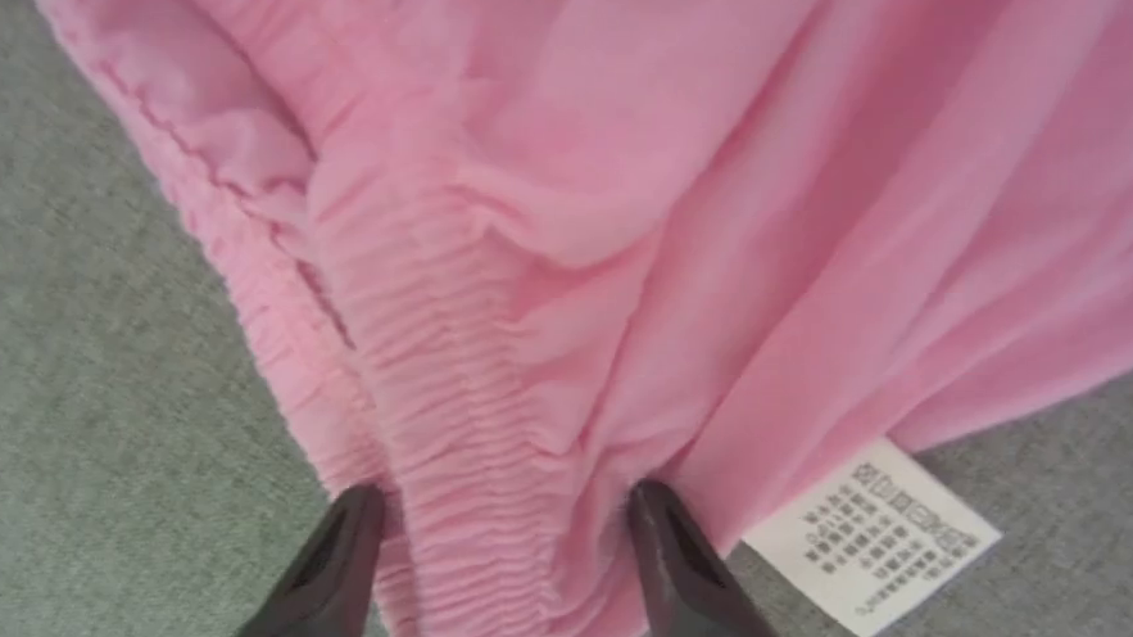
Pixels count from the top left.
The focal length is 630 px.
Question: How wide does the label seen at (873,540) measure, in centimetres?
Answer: Close to 2.9 centimetres.

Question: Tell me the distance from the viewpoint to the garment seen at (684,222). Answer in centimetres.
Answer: Estimated at 9.2 centimetres.

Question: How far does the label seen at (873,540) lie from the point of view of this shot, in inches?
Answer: Estimated at 4.2 inches.

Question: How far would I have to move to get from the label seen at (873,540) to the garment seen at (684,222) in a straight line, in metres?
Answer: Roughly 0.063 metres in a straight line.

